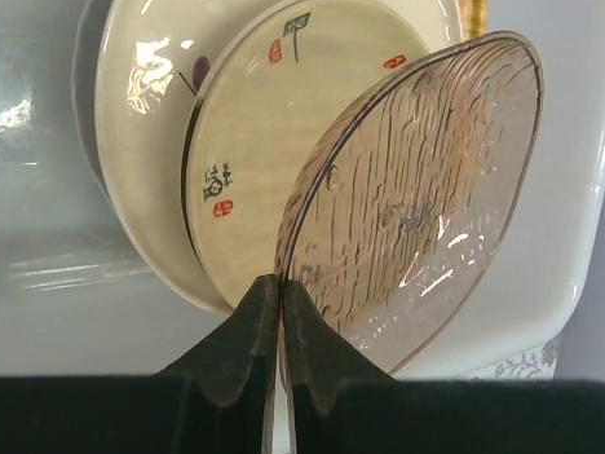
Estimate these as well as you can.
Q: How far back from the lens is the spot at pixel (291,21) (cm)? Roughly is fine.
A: Around 20cm.
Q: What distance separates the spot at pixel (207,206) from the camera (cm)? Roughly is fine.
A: About 21cm.
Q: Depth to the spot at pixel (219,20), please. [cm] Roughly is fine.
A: About 20cm from the camera.
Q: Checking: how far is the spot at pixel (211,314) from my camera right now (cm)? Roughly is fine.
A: 31cm.
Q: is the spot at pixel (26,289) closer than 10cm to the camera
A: no
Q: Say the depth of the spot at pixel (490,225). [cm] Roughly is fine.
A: Somewhere near 21cm.
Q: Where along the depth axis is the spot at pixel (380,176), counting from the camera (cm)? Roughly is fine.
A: That's 16cm.
